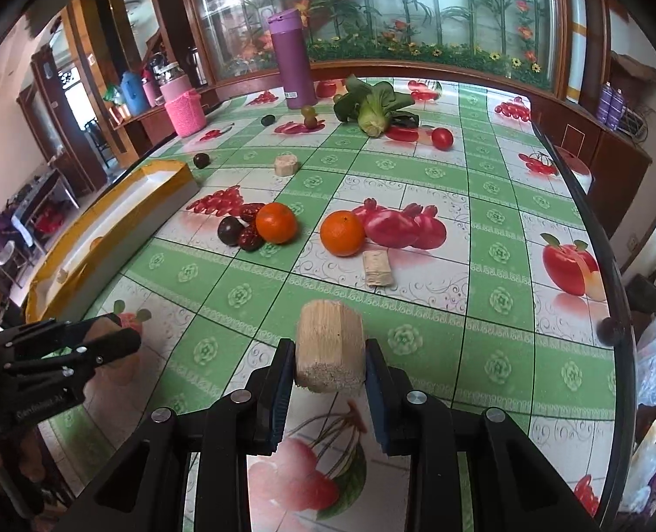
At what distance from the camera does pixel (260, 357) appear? About 0.165 meters from the camera.
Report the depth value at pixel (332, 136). Roughly 0.361 meters from the viewpoint.
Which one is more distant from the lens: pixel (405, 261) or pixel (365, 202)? Pixel (365, 202) is deeper.
